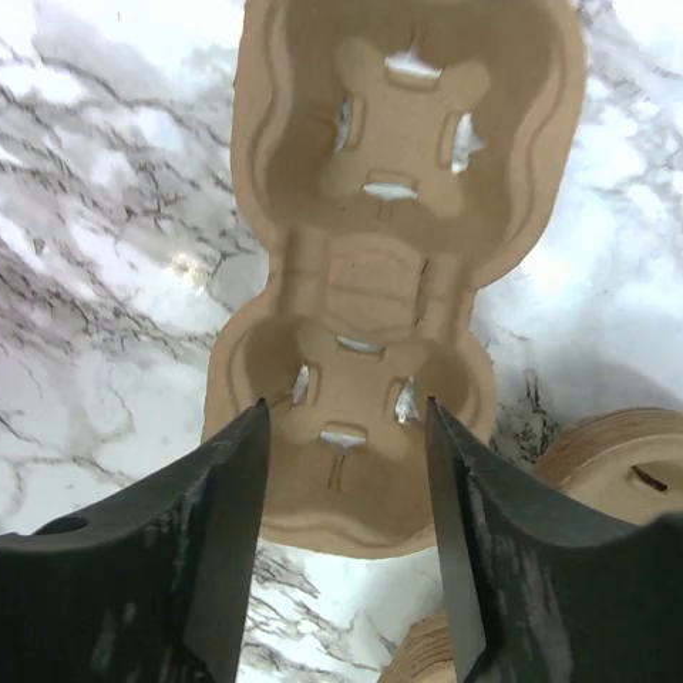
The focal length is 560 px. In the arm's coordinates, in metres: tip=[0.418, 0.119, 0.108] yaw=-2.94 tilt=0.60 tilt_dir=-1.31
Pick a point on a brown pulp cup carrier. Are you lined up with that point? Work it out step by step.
Brown pulp cup carrier: at (363, 306)
Going straight down, the gripper lands at: (363, 331)
Offset right in the image ≈ 0.002 m
Offset up in the image ≈ 0.021 m
Image right, in the arm's axes = (cos(yaw), sin(yaw)) = (cos(-2.94), sin(-2.94)) = (-0.980, -0.200)
Image up, in the arm's axes = (-sin(yaw), cos(yaw)) = (0.200, -0.980)
Move = offset right × image right + offset up × image up = 0.002 × (-0.980, -0.200) + 0.021 × (0.200, -0.980) = (0.002, -0.021) m
Target = tip + move = (0.418, 0.119) + (0.002, -0.021) = (0.420, 0.098) m
Length of the move = √(0.002² + (-0.021)²) = 0.021 m
Lined up (within 0.02 m)? 0.021 ≥ 0.02, so no
